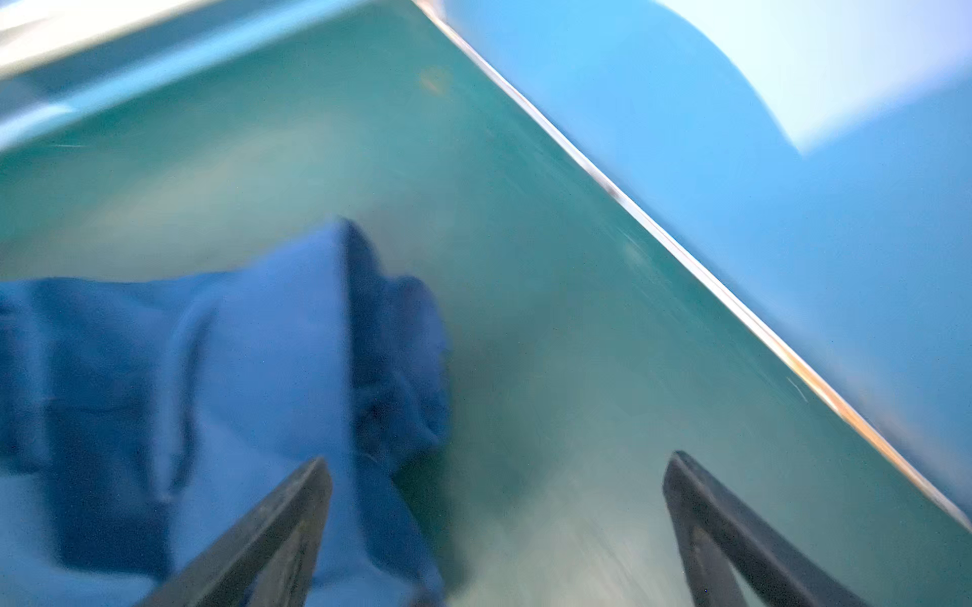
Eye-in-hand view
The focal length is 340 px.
How far is the jacket at pixel (x=252, y=358) from where the fingertips are, in inches? No need to be exact. Number only. -> 5
